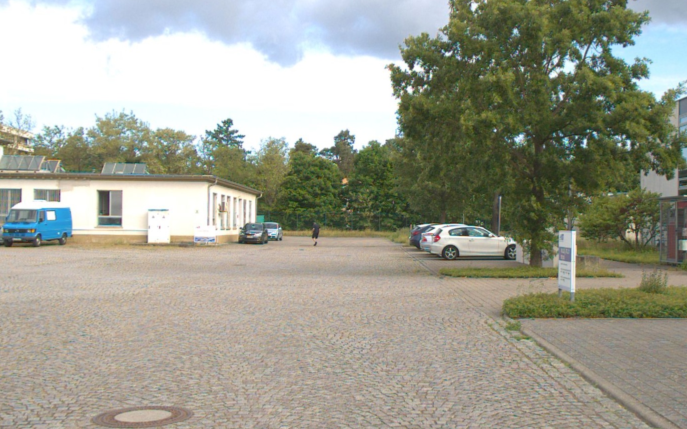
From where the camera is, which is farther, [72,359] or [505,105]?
[505,105]

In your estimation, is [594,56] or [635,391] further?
[594,56]

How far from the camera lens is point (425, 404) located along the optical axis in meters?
6.84

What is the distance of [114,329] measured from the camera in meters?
12.0

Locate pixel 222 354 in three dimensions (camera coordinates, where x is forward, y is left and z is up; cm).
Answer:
(954, 142, -157)

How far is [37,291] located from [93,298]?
7.41 ft

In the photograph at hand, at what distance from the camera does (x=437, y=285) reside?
1951cm

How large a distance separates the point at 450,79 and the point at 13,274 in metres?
13.4

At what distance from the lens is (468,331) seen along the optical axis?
1136 centimetres

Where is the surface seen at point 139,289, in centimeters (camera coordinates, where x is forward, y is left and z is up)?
(1857, 461, -163)

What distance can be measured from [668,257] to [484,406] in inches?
974

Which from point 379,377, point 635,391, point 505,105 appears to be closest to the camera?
point 635,391

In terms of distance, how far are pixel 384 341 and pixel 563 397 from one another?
3698 millimetres

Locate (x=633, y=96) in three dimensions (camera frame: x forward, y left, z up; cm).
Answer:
(2354, -861, 334)

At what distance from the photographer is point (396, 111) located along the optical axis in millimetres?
25623

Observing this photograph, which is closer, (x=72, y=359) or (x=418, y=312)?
(x=72, y=359)

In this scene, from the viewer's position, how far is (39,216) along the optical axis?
152ft

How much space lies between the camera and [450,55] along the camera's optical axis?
75.9 ft

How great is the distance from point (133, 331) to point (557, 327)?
608 cm

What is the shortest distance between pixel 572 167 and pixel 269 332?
46.4ft

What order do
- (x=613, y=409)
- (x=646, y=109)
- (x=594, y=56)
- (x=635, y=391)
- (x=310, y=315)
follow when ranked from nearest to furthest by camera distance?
(x=613, y=409), (x=635, y=391), (x=310, y=315), (x=646, y=109), (x=594, y=56)

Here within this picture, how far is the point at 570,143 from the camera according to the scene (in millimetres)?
24466

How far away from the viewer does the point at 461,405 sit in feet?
22.3
